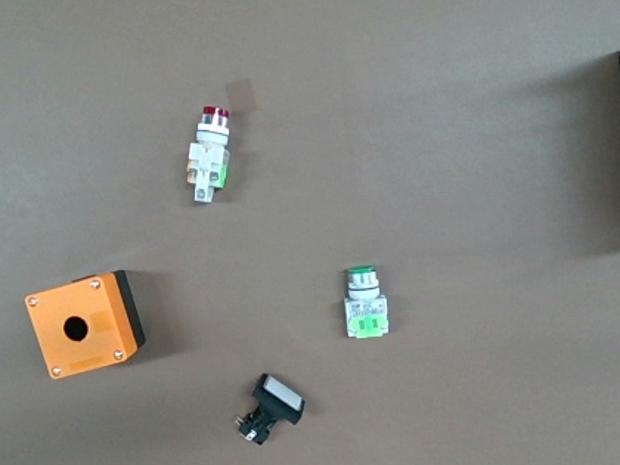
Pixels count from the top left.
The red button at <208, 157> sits 0.51 m from the camera.
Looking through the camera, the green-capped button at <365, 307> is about 0.52 m away.
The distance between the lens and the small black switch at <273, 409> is 0.52 m.
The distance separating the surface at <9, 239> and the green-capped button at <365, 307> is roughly 0.35 m.
